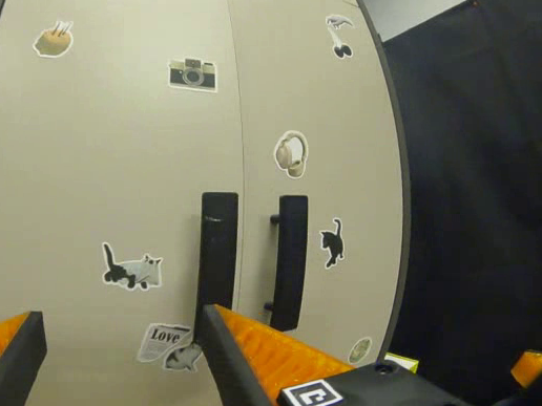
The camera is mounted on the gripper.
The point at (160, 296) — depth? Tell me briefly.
The camera is separated from the point at (160, 296) by 26.8 cm.
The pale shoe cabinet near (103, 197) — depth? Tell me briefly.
The camera is separated from the pale shoe cabinet near (103, 197) by 24.4 cm.
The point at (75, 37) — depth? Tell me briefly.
The camera is separated from the point at (75, 37) by 23.5 cm.
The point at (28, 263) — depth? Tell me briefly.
The camera is separated from the point at (28, 263) by 21.2 cm.
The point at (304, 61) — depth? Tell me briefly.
The camera is separated from the point at (304, 61) by 36.2 cm.
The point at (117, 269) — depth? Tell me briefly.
The camera is separated from the point at (117, 269) by 25.0 cm.
